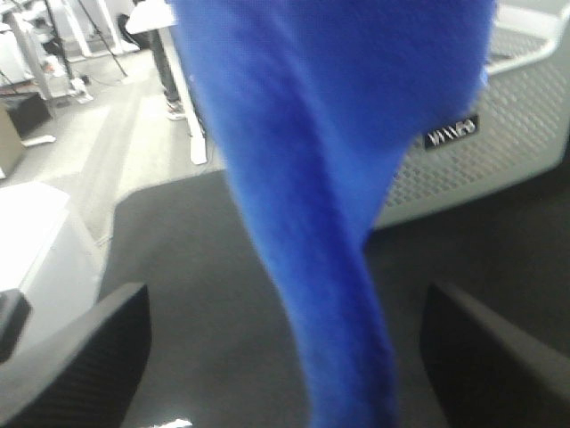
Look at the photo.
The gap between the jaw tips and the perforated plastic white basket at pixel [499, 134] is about 41.4 cm.
